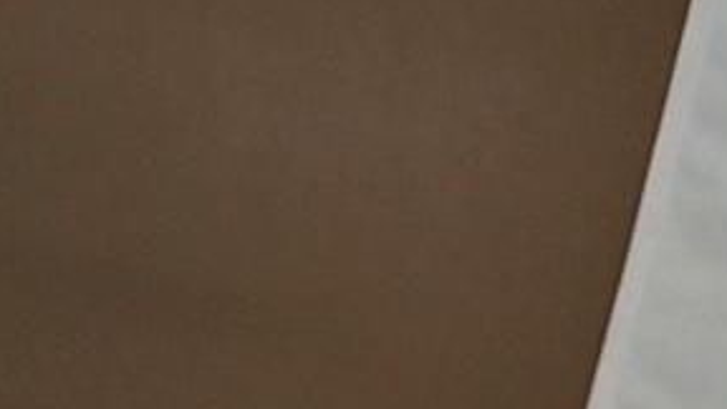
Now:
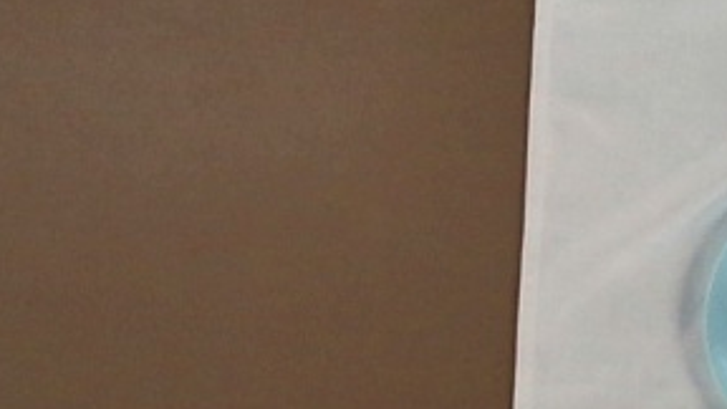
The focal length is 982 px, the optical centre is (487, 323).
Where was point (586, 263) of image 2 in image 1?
out of view
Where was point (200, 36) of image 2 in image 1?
[232, 211]
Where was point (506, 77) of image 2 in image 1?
[575, 334]
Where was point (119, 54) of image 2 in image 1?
[141, 212]
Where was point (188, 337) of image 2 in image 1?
out of view
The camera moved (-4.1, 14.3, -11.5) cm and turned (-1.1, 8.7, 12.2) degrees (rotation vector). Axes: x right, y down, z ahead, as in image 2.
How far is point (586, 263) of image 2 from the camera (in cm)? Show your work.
In image 1: out of view, so can't triangulate
Estimated depth ≈ 60.4 cm
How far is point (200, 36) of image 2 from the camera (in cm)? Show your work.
In image 1: (232, 211)
Lens distortion: small
With the camera's turn undone = (232, 211) rotated by (1.1, -8.7, -12.2) degrees = (44, 261)
Parallax in y = 261 - 36 = 225 px
Pixels from centre = 261 - 323 = -62 px
Depth = (focal length × move down - pixels from centre × move ahead) / parallax = (982 × 14.3 - (-62) × (-11.5)) / 225 = (14042.6 - 713) / 225 = 13329.6 / 225 = 59.2 cm
